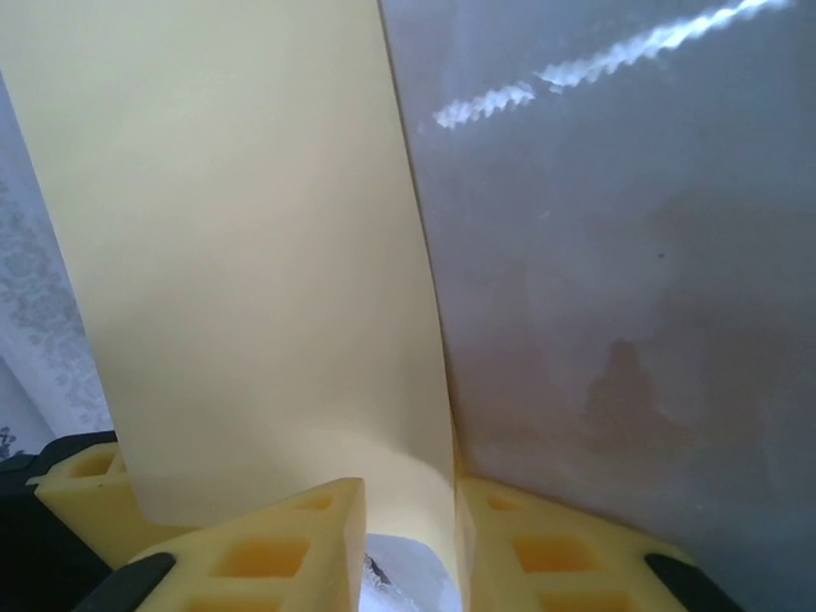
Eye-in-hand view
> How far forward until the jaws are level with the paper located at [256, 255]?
0.019 metres
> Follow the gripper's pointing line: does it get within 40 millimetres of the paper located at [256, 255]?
No
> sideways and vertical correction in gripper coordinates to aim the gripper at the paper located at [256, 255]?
0.028 metres to the left; 0.042 metres up
